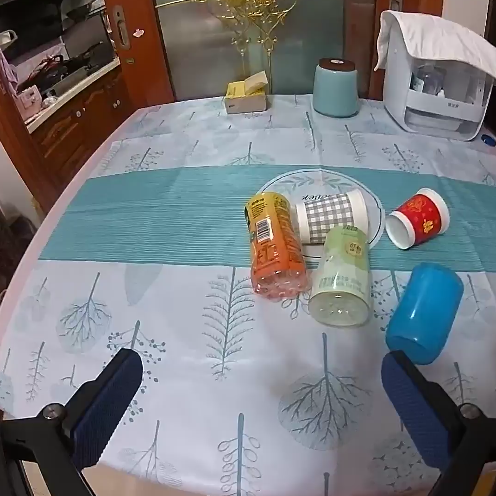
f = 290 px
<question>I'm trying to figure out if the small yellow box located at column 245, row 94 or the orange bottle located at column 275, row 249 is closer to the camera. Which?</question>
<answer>The nearer one is the orange bottle.</answer>
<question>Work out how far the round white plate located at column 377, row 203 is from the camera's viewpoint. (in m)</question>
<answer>The camera is 0.437 m from the round white plate located at column 377, row 203.</answer>
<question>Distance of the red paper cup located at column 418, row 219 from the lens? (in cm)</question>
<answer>I'd say 33.9 cm.</answer>
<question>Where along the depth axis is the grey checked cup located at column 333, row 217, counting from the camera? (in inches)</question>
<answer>The depth is 13.6 in.</answer>
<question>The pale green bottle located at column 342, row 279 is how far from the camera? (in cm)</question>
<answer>Roughly 27.7 cm.</answer>
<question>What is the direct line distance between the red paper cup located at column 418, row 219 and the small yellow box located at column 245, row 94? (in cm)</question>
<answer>Somewhere around 54.8 cm.</answer>
